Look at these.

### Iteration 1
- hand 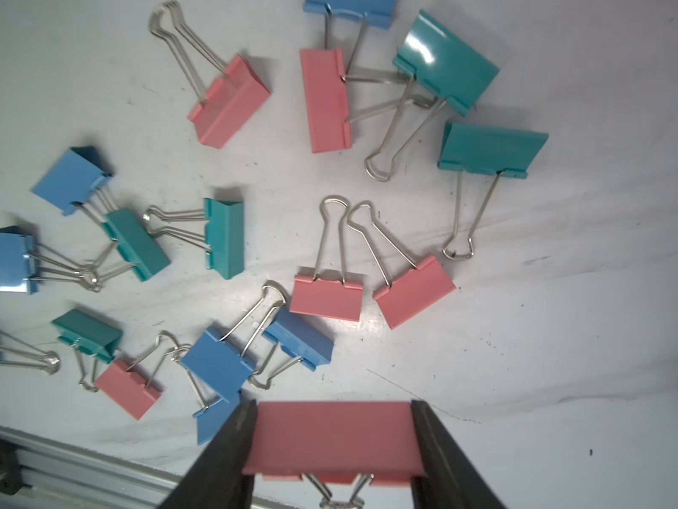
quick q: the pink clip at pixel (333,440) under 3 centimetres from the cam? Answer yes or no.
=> no
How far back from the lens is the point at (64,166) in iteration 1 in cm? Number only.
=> 19.4

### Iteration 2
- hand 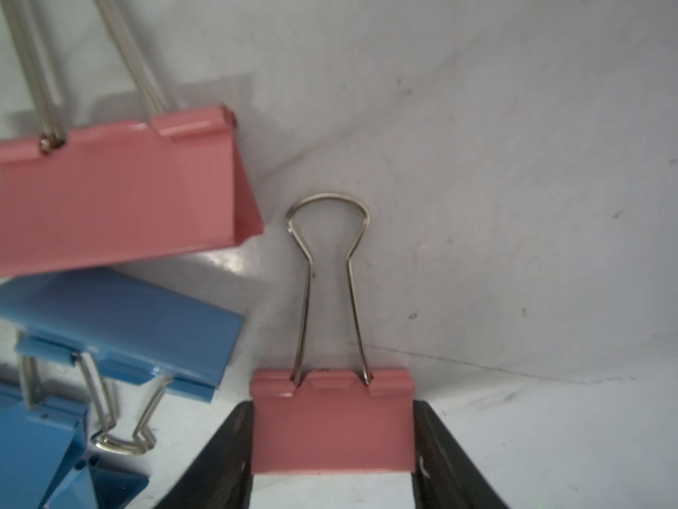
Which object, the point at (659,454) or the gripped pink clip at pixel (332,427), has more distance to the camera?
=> point at (659,454)
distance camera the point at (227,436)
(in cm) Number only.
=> 7.5

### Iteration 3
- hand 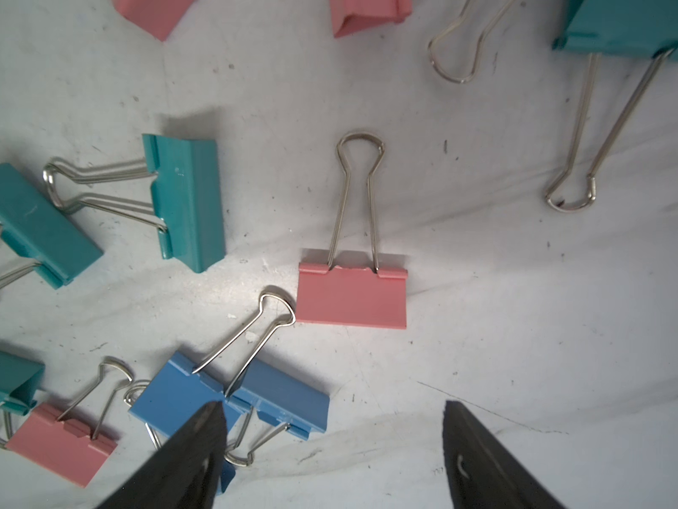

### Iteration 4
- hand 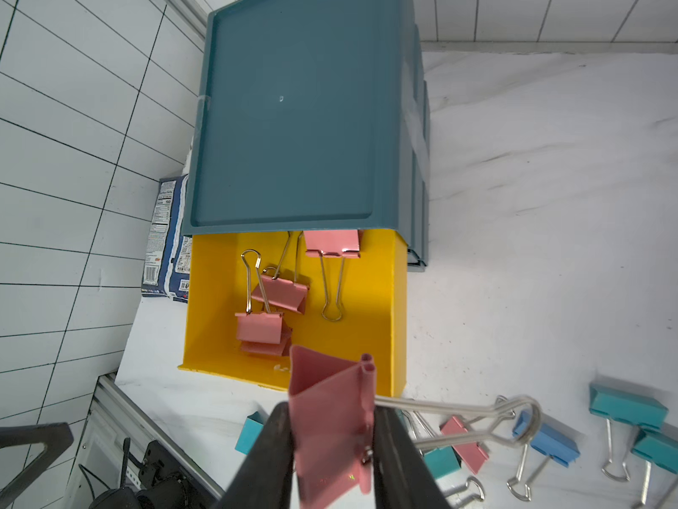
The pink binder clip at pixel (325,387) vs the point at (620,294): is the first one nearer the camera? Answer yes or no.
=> yes

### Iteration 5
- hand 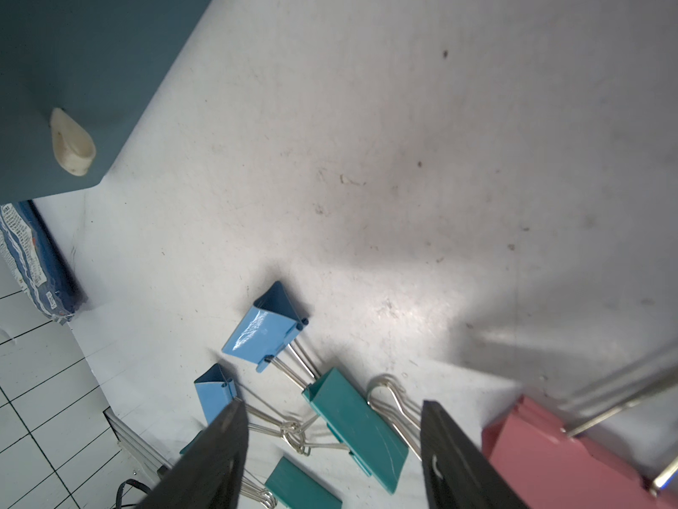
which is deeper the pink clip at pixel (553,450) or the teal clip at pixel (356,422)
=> teal clip

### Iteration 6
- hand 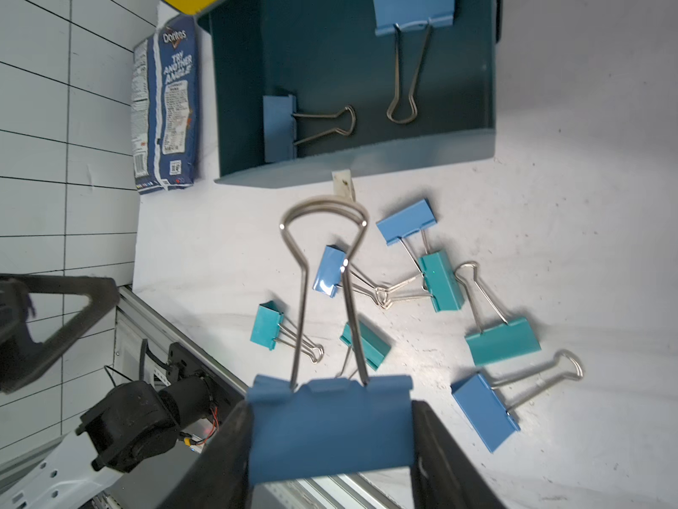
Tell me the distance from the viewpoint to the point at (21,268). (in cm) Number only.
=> 44.3
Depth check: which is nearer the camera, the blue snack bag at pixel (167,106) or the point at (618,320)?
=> point at (618,320)
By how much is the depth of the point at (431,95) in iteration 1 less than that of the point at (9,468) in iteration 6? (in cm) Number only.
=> 32.5
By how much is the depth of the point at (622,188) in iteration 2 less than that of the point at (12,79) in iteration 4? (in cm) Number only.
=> 31.6
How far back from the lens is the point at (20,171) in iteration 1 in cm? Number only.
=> 21.6
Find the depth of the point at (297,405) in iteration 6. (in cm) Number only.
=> 8.5
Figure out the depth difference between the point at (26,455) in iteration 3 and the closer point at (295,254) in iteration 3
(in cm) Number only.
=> 2.8
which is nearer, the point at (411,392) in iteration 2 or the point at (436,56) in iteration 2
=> point at (436,56) in iteration 2
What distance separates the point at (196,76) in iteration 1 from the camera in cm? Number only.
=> 18.1
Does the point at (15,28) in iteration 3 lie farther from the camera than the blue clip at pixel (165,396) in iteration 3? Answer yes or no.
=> no
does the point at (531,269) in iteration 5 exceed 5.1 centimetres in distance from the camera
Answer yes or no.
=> yes
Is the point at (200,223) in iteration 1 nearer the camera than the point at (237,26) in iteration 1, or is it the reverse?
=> point at (237,26) in iteration 1
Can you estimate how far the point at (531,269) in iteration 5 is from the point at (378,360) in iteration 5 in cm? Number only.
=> 6.9
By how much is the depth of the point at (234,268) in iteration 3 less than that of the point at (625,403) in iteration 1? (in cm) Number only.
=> 6.8
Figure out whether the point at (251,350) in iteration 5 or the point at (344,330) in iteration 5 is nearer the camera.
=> point at (344,330) in iteration 5
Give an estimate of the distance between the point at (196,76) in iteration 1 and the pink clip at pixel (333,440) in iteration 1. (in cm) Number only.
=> 20.7
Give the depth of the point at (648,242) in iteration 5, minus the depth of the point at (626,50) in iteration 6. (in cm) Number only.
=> -13.5
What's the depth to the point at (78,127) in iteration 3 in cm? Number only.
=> 11.8
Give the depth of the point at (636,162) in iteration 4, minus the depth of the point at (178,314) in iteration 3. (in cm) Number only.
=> 16.6
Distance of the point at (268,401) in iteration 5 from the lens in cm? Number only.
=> 18.6
